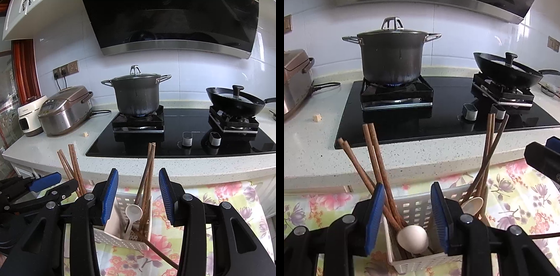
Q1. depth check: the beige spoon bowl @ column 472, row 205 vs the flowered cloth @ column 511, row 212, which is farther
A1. flowered cloth

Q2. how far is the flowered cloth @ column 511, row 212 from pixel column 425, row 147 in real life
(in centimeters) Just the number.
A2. 26.7

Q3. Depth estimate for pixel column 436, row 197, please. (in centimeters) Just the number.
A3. 10.3

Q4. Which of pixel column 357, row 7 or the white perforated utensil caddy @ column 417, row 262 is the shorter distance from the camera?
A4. white perforated utensil caddy @ column 417, row 262

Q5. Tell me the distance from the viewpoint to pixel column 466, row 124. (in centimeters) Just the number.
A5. 43.7

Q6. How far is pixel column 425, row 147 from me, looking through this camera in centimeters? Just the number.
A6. 35.6

